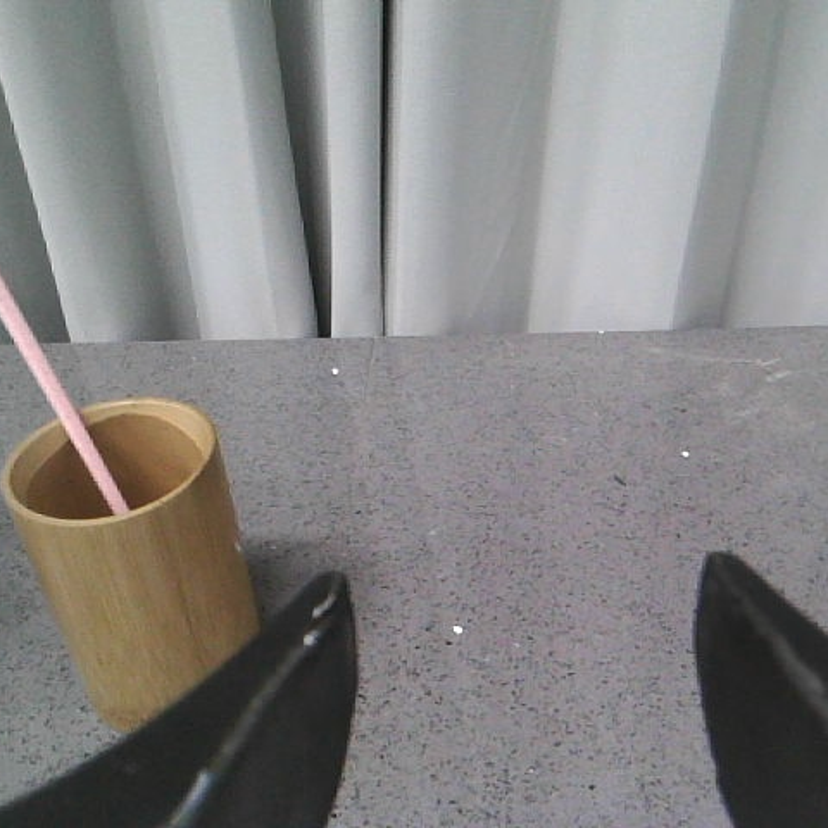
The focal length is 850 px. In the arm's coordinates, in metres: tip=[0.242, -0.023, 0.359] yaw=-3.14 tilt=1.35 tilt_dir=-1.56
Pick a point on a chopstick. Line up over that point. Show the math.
Chopstick: at (49, 388)
Going straight down, the gripper lands: below the image
Error right in the image ≈ -0.200 m
Error up in the image ≈ 0.215 m
Image right, in the arm's axes = (cos(yaw), sin(yaw)) = (cos(-3.14), sin(-3.14)) = (-1.000, -0.002)
Image up, in the arm's axes = (-sin(yaw), cos(yaw)) = (0.002, -1.000)
Move = error right * image right + error up * image up = -0.200 * (-1.000, -0.002) + 0.215 * (0.002, -1.000) = (0.200, -0.215) m
Goal = tip + move = (0.242, -0.023) + (0.200, -0.215) = (0.442, -0.238) m
Distance to move = sqrt(0.200^2 + (-0.215)^2) = 0.294 m
Lined up before moving (within 0.02 m)? 0.294 >= 0.02, so no
